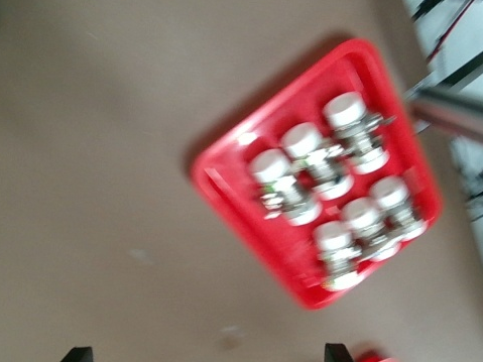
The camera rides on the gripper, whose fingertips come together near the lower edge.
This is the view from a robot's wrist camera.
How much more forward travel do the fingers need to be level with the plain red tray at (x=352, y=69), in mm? 326
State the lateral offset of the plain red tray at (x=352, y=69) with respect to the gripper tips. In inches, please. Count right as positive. 5.9
